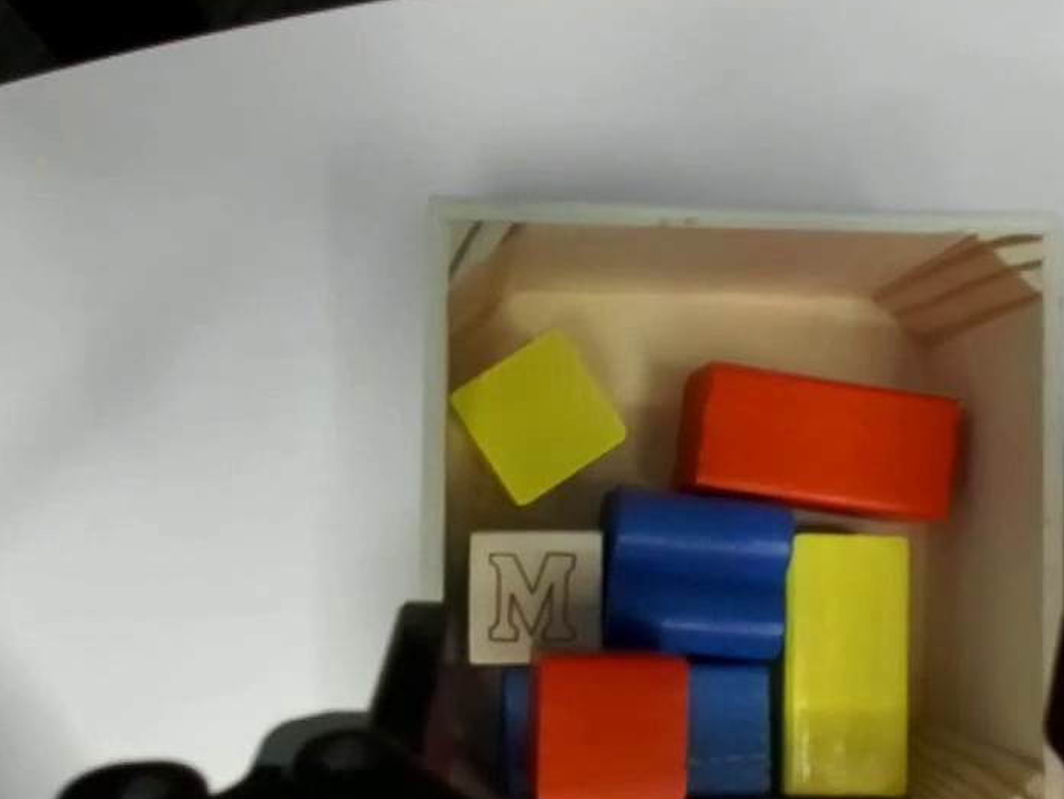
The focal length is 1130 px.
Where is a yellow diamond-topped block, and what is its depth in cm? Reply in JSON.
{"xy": [536, 414], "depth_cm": 26.2}
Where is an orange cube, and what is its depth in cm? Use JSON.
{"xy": [796, 440], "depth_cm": 26.0}
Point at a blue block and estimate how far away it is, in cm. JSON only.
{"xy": [728, 686], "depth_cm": 25.5}
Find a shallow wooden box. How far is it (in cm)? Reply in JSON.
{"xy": [905, 301], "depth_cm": 28.0}
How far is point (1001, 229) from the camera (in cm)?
23.5
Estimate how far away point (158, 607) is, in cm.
28.0
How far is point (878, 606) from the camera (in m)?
0.260
